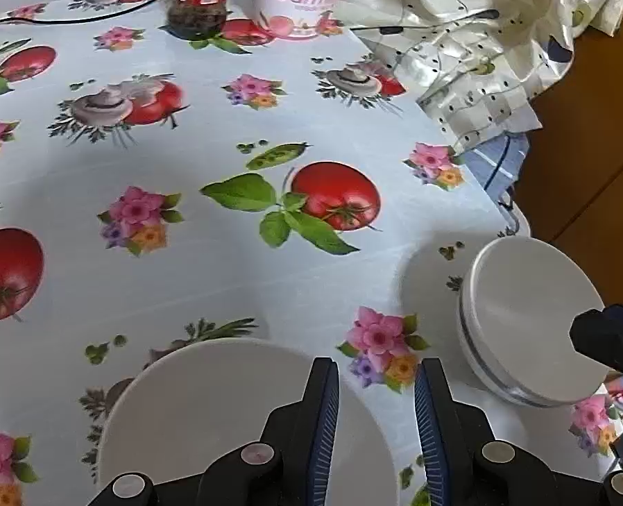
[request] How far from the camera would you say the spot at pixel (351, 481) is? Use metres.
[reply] approx. 0.142 metres
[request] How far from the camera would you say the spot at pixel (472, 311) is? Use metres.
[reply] approx. 0.207 metres
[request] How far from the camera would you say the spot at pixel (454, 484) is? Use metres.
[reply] approx. 0.068 metres
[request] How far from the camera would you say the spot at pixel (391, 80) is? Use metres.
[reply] approx. 0.412 metres
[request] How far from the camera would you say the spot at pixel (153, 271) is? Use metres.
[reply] approx. 0.248 metres
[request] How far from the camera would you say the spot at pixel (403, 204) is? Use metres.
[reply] approx. 0.323 metres
